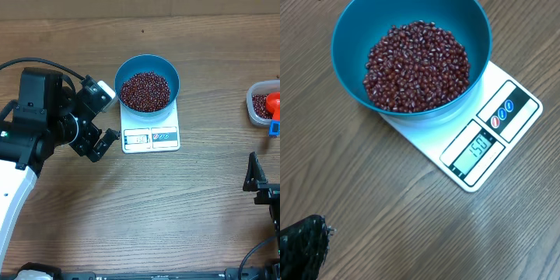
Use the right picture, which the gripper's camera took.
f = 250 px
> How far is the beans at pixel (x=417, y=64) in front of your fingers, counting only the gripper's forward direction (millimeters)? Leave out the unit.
247
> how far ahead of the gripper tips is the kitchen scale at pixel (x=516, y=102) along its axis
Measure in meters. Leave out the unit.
0.245
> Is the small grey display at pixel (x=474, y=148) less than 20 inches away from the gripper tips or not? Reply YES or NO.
YES.
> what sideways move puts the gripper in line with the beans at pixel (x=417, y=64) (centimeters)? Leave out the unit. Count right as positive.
-4.0
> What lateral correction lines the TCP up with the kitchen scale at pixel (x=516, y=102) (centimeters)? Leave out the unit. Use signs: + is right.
+8.5
